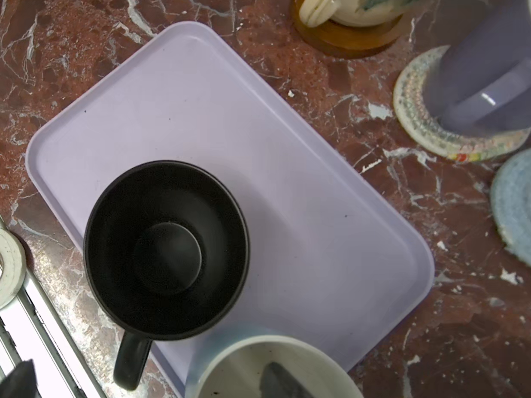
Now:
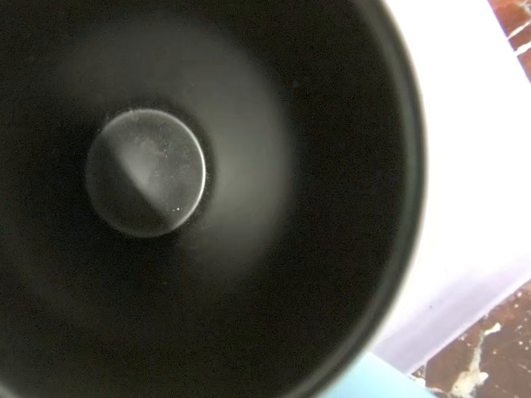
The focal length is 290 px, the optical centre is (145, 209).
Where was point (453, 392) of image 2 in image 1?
out of view
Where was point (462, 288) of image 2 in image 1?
[372, 320]
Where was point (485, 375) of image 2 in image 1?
out of view
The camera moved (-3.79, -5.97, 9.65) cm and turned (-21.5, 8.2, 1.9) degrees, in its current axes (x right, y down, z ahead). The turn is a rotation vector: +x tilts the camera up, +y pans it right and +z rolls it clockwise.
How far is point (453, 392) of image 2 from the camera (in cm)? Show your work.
Same point in image 1: out of view, so can't triangulate
Estimated depth ≈ 18.0 cm
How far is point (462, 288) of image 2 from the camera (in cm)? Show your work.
Same point in image 1: (372, 320)
Lens distortion: small, but non-square pixels can throw off triangulation
Estimated depth ≈ 16.5 cm
